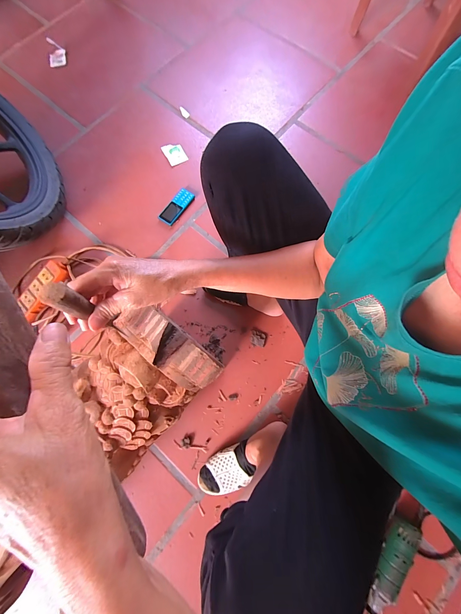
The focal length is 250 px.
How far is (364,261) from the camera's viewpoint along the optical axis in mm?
248

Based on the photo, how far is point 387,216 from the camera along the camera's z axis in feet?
0.705

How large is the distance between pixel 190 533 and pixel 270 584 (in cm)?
46.3

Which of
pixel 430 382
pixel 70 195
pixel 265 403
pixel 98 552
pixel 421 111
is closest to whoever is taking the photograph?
pixel 98 552

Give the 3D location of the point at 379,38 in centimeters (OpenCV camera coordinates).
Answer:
(58.7, -106.0, 100.1)

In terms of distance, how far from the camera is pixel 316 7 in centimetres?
104.3

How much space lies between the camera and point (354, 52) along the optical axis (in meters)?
0.983

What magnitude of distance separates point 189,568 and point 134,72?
1.519 meters

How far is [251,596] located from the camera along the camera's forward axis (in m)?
0.223

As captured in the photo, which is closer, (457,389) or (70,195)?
(457,389)

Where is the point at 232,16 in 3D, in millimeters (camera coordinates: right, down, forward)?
(8, -1210, 1053)

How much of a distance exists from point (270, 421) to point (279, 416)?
28 mm

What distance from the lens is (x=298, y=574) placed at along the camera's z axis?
25.4 centimetres

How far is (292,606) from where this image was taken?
22.6 cm

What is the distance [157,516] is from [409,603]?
0.575 metres

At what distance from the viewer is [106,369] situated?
0.421 m

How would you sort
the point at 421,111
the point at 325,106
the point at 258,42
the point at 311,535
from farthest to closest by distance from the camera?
the point at 258,42
the point at 325,106
the point at 311,535
the point at 421,111

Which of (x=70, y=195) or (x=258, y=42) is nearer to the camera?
(x=70, y=195)

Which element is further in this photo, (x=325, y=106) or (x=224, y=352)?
(x=325, y=106)

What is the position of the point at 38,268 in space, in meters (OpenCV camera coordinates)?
(-0.565, -0.114, 0.744)

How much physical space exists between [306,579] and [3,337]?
343 mm

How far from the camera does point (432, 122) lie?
16.9 centimetres

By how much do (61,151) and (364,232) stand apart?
1.023 meters
